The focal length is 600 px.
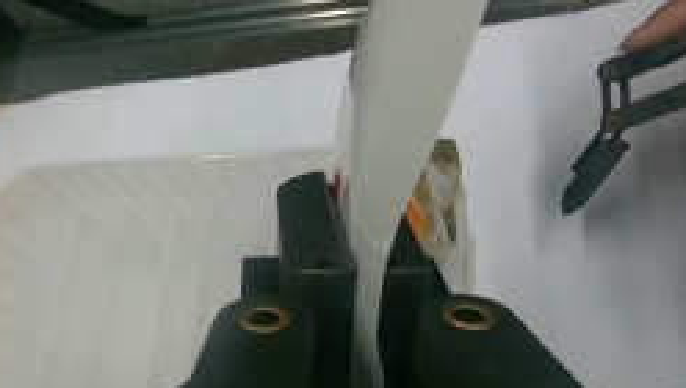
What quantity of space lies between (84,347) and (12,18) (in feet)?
4.915

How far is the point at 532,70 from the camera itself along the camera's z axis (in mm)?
374

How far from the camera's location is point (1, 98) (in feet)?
4.565

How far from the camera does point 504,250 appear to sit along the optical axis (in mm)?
329

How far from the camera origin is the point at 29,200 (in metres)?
0.306

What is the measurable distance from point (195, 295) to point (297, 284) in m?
0.251

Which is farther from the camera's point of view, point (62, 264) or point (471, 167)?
point (471, 167)

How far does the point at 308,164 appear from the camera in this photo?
27.4cm

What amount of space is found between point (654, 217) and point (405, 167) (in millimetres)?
282

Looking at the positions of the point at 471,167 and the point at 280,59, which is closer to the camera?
the point at 471,167

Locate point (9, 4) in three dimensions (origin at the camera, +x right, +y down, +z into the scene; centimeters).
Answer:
(-87.3, -49.7, 153.6)

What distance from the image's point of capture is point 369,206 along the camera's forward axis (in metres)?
0.090

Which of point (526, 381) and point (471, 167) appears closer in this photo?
point (526, 381)

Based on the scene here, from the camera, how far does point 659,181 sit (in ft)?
1.086

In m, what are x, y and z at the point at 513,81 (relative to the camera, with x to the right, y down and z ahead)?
(0.100, -0.066, 0.374)

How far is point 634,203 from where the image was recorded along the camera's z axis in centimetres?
32.8

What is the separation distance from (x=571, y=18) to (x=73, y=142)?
33.9 centimetres

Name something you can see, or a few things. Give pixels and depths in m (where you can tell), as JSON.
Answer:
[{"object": "thin white packet wall", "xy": [410, 76]}, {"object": "ribbed tray", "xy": [106, 270], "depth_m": 0.322}]
